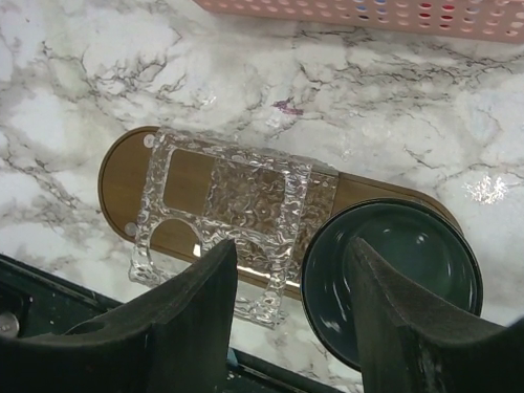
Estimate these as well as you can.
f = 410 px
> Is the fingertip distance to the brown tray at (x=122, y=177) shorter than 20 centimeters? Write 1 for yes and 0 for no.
0
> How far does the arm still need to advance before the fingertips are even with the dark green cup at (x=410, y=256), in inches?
Approximately 2.7 inches.
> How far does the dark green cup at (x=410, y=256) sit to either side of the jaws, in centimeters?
Right 7.6 centimeters.
